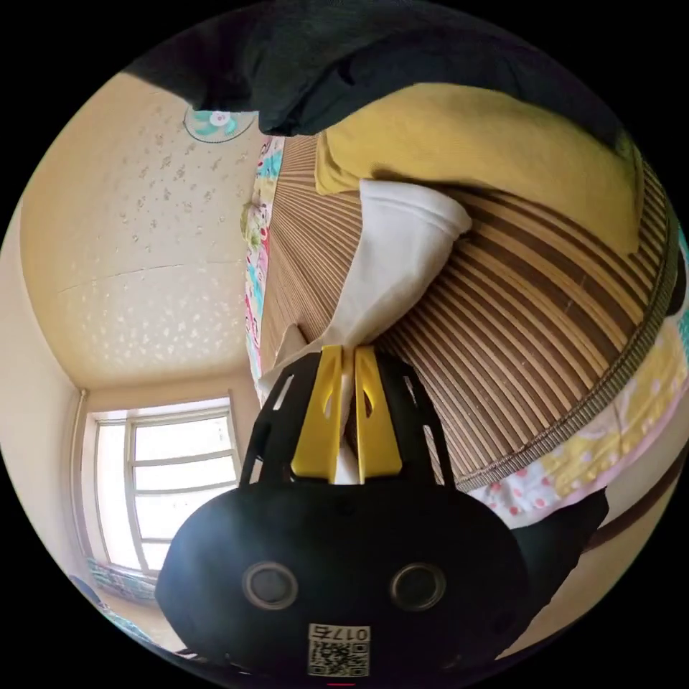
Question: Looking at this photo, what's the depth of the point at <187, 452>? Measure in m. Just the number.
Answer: 1.77

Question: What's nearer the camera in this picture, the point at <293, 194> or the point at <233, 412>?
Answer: point at <293, 194>

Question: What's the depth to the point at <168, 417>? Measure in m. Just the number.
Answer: 1.87

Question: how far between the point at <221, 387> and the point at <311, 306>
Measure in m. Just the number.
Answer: 2.32

